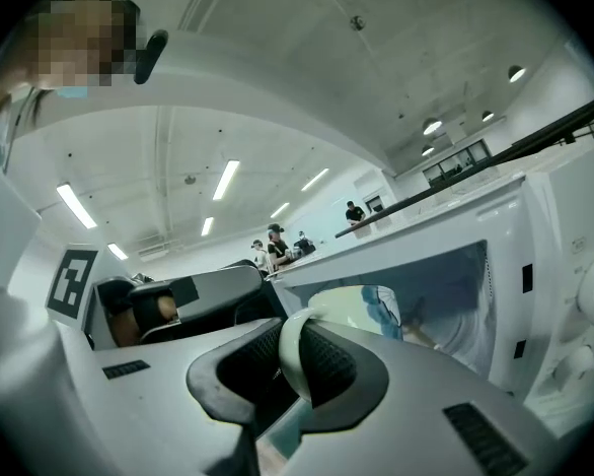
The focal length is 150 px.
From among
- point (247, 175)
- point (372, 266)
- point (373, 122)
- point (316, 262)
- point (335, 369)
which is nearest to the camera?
point (335, 369)

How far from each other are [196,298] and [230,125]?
10.218ft

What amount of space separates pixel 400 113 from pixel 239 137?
361.0 centimetres

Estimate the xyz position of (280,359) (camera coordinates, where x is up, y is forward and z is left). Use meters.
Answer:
(-0.083, 0.088, 0.011)

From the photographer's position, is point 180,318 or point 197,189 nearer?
point 180,318

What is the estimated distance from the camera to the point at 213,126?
205.6cm

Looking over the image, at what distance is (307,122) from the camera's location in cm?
132.7

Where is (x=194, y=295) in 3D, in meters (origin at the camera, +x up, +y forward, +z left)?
(-0.039, 0.089, 0.070)

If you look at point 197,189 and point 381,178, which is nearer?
point 197,189

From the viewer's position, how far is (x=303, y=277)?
0.216 metres

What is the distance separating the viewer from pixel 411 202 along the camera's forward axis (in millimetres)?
656

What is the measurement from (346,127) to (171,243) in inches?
206.21

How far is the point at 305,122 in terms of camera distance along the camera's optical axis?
51.90 inches

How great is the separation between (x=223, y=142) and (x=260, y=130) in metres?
0.736

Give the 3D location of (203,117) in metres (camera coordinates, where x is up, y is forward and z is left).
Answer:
(1.882, 1.807, 1.449)

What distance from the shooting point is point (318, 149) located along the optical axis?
12.575ft

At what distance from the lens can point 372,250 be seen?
0.135 m

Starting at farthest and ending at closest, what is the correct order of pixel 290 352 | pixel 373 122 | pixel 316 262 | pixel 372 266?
pixel 373 122 → pixel 316 262 → pixel 372 266 → pixel 290 352

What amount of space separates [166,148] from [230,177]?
1170mm

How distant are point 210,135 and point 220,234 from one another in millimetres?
3435

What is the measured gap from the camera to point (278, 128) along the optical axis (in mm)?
2723

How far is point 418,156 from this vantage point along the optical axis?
403.9 centimetres
